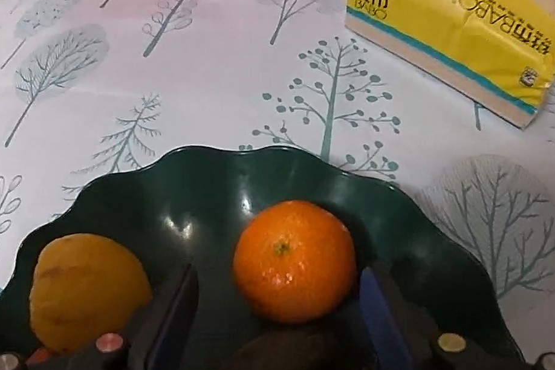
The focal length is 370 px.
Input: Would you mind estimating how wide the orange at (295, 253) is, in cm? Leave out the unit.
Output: 4.4
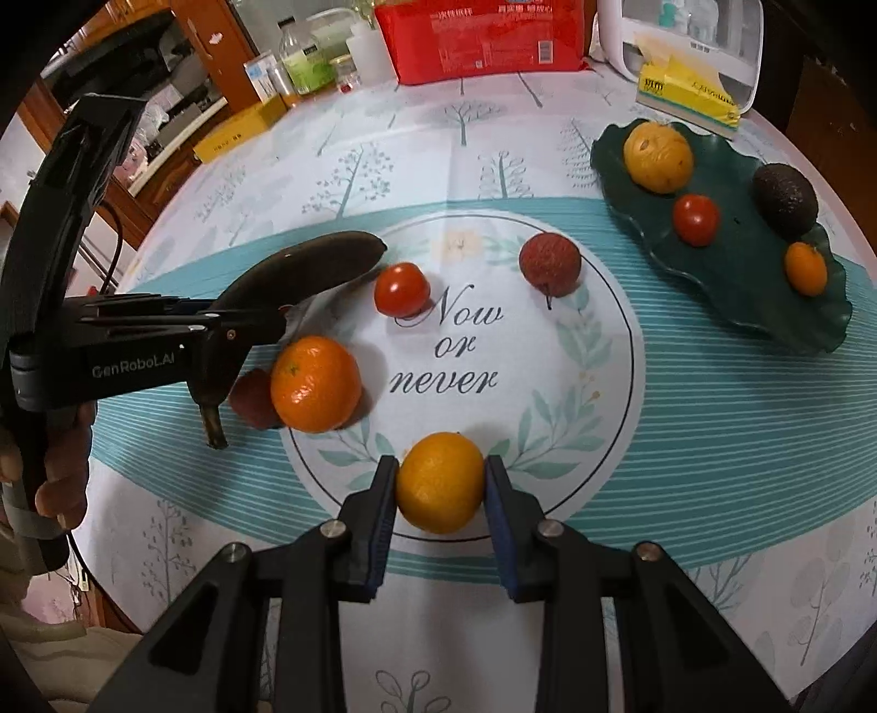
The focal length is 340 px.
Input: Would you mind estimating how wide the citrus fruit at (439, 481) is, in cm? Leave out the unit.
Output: 2.8
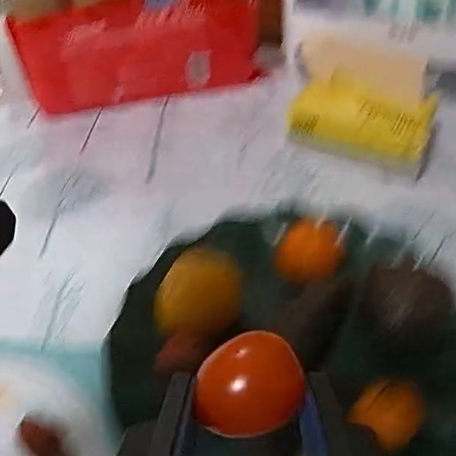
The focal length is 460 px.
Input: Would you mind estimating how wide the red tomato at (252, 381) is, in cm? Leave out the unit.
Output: 2.7
